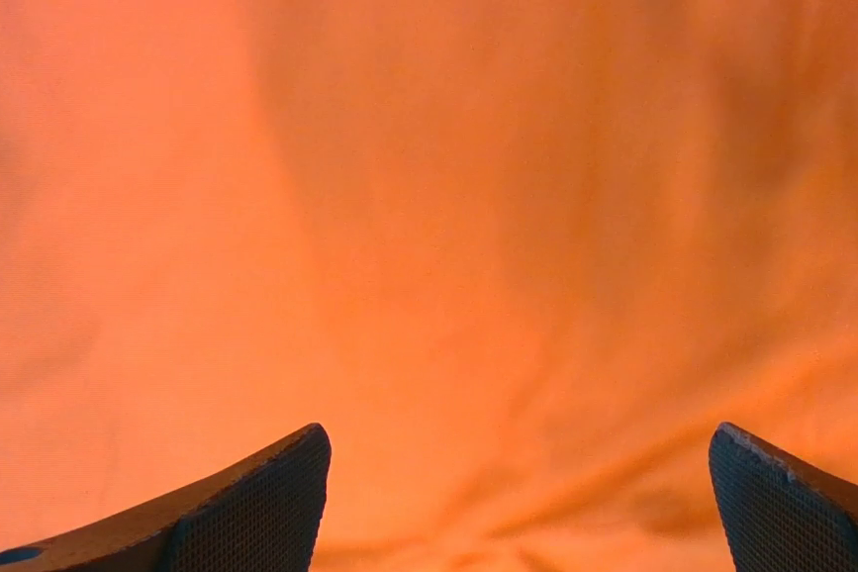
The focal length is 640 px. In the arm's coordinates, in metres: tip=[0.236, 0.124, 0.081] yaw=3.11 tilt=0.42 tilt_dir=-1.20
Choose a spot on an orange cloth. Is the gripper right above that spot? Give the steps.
Orange cloth: at (495, 268)
Where the gripper would land: (561, 306)
Gap right in the picture ≈ -0.022 m
Gap up in the picture ≈ 0.012 m
Picture right, in the arm's axes = (cos(yaw), sin(yaw)) = (cos(3.11), sin(3.11)) = (-1.000, 0.032)
Picture up, in the arm's axes = (-sin(yaw), cos(yaw)) = (-0.032, -1.000)
Move = gap right × picture right + gap up × picture up = -0.022 × (-1.000, 0.032) + 0.012 × (-0.032, -1.000) = (0.022, -0.013) m
Goal = tip + move = (0.236, 0.124) + (0.022, -0.013) = (0.258, 0.111) m
Distance to move = √(0.022² + (-0.013)²) = 0.026 m
Lined up (within 0.02 m)? 0.026 ≥ 0.02, so no
